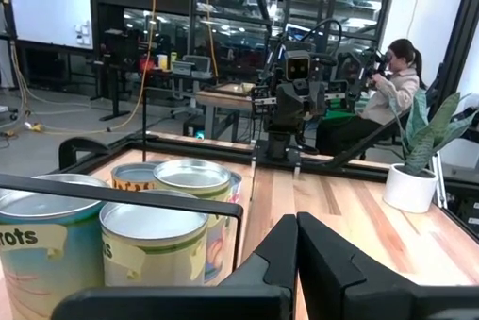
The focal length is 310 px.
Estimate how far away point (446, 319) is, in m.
0.036
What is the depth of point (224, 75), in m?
3.957
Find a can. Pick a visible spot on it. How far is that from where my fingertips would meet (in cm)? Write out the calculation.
Where the fingertips would meet: at (295, 227), depth: about 11.0 cm
Can: at (154, 236), depth: about 17.7 cm
Ahead = object depth - fingertip depth = 17.7 - 11.0 = 6.7 cm
Right of the fingertips: about -7.6 cm
Down from the fingertips: about 1.7 cm
Straight-line distance = sqrt(ahead^2 + right^2 + down^2) = sqrt(6.7^2 + (-7.6)^2 + 1.7^2) = 10.3 cm
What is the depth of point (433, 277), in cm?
40.6
